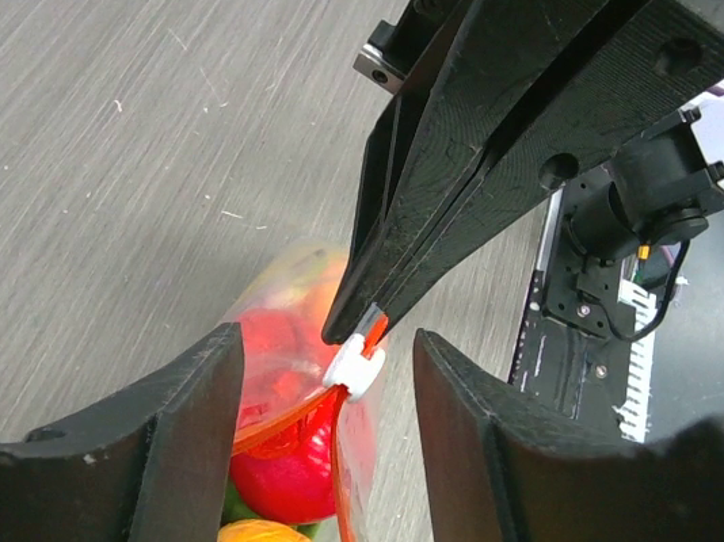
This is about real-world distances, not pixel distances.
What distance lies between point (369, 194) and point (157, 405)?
0.110 meters

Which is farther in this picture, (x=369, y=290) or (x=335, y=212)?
(x=335, y=212)

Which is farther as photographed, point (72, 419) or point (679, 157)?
point (679, 157)

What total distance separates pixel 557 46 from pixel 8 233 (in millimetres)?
402

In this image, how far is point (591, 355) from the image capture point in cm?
48.0

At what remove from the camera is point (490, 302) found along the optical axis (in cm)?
47.5

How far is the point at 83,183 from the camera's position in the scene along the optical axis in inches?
15.98

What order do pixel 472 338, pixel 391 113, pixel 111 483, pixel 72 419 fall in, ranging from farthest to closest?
pixel 472 338 → pixel 391 113 → pixel 72 419 → pixel 111 483

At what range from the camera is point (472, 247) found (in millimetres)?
141

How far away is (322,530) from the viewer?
0.364m

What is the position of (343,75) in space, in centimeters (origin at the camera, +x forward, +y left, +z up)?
(52.3, 1.8, 19.2)

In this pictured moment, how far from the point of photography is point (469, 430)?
0.289 ft

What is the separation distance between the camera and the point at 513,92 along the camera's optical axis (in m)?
0.117

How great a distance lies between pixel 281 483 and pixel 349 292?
0.131 m

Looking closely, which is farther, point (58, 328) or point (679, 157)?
point (679, 157)

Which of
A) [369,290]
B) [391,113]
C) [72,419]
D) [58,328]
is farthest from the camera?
[58,328]

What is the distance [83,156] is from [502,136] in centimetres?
38.9

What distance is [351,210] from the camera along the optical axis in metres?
0.468

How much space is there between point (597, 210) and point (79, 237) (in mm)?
432

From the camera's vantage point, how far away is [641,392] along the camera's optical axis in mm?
482

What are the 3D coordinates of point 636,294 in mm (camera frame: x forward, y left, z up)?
(526, -266, -23)

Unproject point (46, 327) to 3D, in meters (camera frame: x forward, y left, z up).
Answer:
(0.360, 0.221, -0.040)

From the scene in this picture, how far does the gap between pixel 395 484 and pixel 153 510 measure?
344 millimetres
